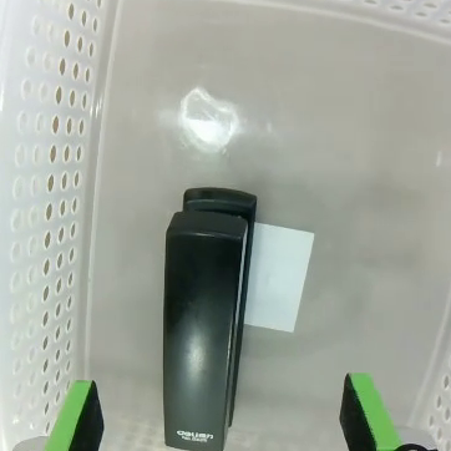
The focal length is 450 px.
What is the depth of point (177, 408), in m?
0.190
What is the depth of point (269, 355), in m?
0.221
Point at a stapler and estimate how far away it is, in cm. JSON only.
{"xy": [206, 319], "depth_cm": 17.1}
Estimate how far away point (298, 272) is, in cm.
21.0
